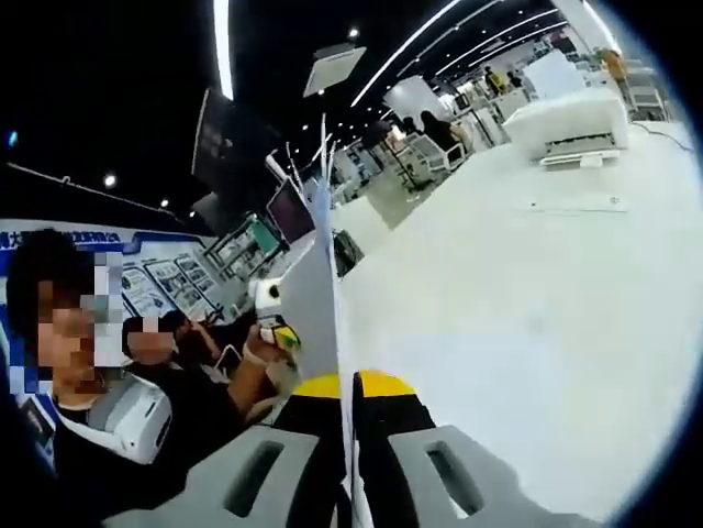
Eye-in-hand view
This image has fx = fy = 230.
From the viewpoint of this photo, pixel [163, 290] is 6.7 feet away.
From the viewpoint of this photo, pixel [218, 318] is 10.0 feet away.
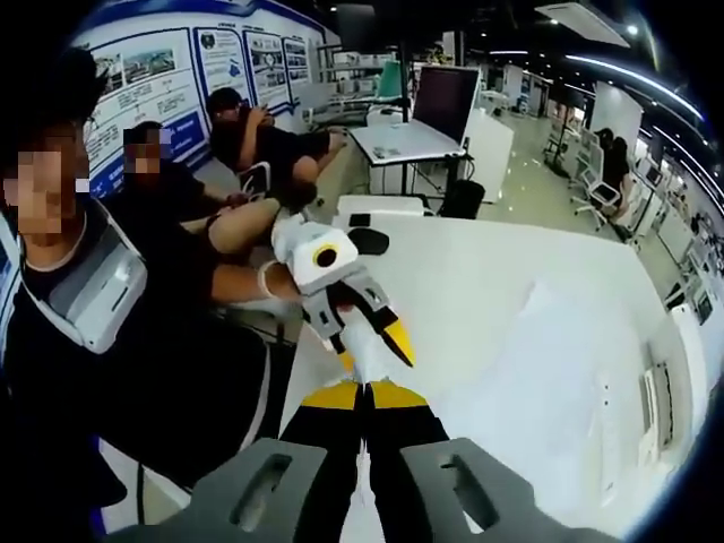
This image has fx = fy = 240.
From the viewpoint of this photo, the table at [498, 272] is 1.5 feet away.
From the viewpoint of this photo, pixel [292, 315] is 1.8 feet away.
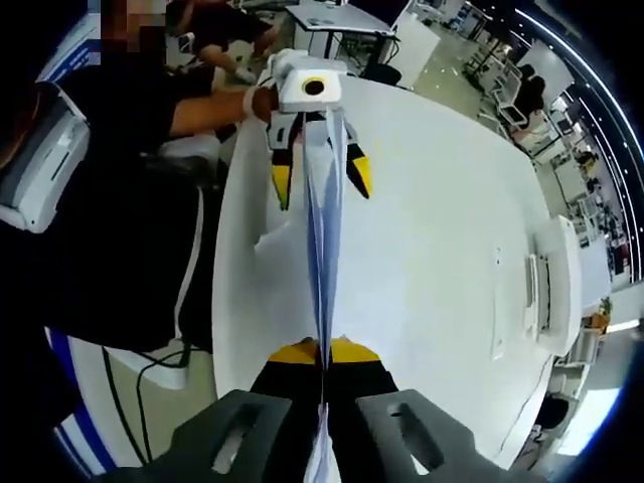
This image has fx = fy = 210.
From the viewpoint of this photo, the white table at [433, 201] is 1.3 feet away.
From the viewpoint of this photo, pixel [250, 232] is 1.0 feet away.
